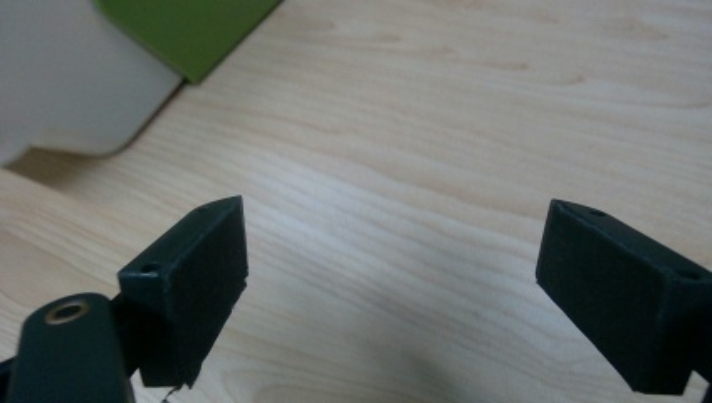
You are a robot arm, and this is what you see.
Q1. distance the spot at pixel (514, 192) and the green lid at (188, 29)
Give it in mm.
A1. Best guess: 199 millimetres.

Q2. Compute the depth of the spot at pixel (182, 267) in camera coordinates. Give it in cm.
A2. The spot at pixel (182, 267) sits about 6.5 centimetres away.

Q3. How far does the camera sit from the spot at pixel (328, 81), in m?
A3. Roughly 0.228 metres.

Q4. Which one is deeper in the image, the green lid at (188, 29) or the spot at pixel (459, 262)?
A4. The green lid at (188, 29) sits farther back.

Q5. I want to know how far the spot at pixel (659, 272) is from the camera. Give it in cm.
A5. It's 6.2 centimetres away.

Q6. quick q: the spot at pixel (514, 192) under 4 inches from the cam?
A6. no

